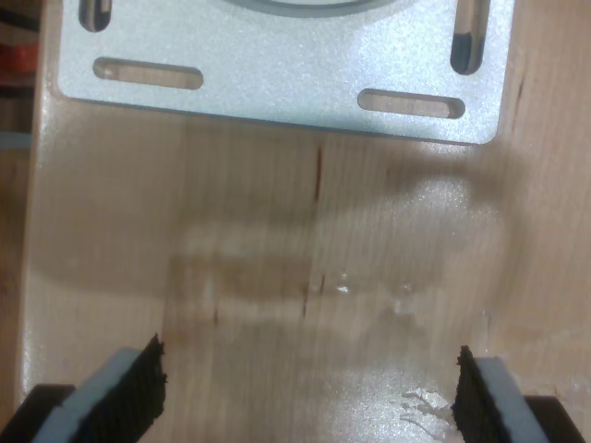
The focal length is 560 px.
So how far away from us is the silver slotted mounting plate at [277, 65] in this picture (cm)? The silver slotted mounting plate at [277, 65] sits about 17.0 cm away.
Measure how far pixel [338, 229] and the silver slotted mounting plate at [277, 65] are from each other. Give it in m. About 0.054 m.
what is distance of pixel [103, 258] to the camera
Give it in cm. I'd say 17.9 cm.
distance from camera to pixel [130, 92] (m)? Looks like 0.171 m.
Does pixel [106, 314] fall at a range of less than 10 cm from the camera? no
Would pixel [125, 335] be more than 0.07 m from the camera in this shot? yes
